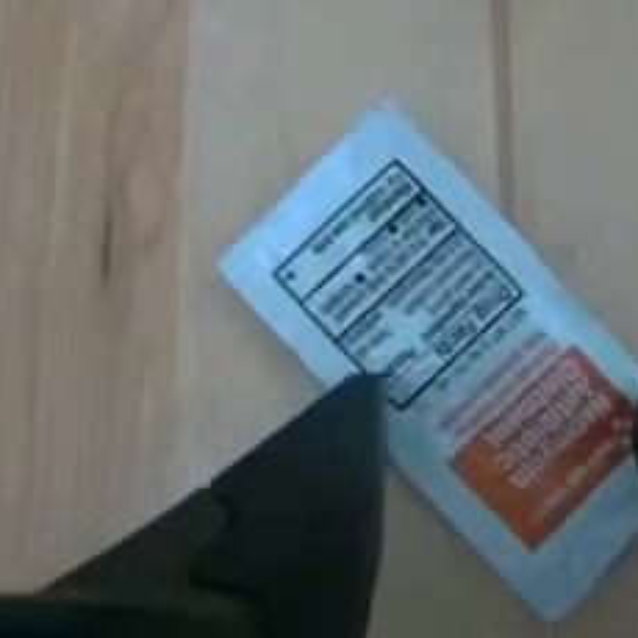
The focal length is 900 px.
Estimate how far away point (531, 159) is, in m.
0.106
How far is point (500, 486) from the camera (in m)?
0.098
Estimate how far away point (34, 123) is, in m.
0.112
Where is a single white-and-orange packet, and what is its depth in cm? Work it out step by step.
Pixel: (459, 350)
Edge pixels: (301, 181), (633, 539)
Size in pixels = sqrt((633 - 301)^2 + (539 - 181)^2) = 488 px
Real size: about 5.5 cm
Depth = focal length * real size / size in pixels = 900 * 5.5 / 488 = 10.1 cm
